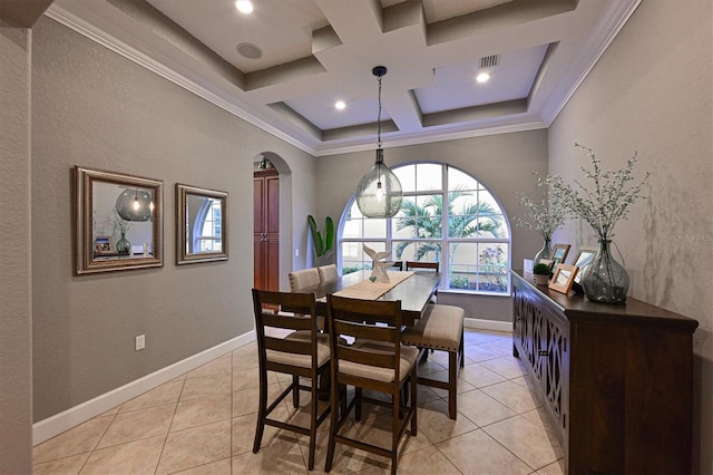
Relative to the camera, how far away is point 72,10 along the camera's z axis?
202cm

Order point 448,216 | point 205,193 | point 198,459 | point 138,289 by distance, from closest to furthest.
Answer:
1. point 198,459
2. point 138,289
3. point 205,193
4. point 448,216

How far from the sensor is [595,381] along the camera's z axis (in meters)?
1.47

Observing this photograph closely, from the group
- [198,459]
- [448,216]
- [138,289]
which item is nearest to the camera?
[198,459]

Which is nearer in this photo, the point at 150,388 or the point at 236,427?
the point at 236,427

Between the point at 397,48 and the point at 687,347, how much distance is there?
2653 millimetres

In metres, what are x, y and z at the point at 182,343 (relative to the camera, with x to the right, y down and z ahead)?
(-1.70, 1.04, 2.88)

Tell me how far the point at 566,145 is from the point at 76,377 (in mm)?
4845

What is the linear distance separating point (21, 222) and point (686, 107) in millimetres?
3121

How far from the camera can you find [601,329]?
4.81 ft

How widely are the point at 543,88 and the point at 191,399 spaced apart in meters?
4.52

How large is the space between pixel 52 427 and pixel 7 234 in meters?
1.60

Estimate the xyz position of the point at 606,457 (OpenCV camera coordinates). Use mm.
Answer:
(1237, 1088, 1454)

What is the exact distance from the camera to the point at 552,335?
1891 mm

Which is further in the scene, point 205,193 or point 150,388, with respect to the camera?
point 205,193

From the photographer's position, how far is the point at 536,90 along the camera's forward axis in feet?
10.6

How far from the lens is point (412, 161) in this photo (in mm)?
4676

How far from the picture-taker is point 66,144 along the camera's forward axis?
6.71 feet

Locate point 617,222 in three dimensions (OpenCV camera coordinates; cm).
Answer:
(185, -11, 208)

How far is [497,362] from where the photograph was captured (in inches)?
123

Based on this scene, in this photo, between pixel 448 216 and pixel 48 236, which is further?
pixel 448 216

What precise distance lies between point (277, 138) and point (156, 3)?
6.90 feet

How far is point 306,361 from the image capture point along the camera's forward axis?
1821 millimetres
